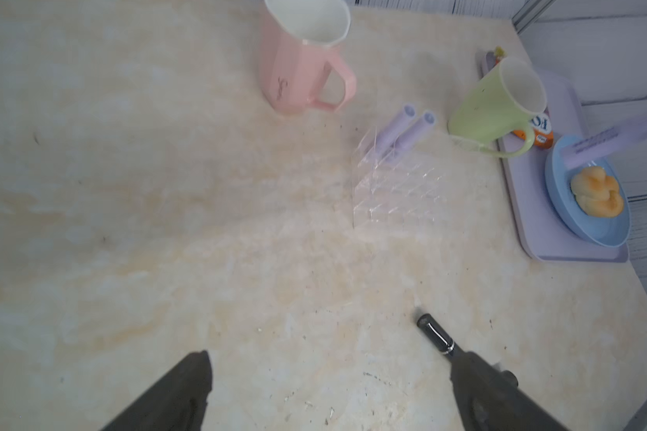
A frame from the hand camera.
1. Would the gripper have to move left or right to meet the green mug?
Relative to the gripper, the green mug is on the right.
2. Looking through the gripper camera, what's the vertical distance between the gripper's aim line and the green mug?
Seen from the wrist camera, the green mug sits off the gripper axis vertically, at 5.7 centimeters up.
3. What's the remaining forward stroke to the green mug?
Along the gripper's pointing direction, the green mug lies ahead of the fingertips by 28.0 centimeters.
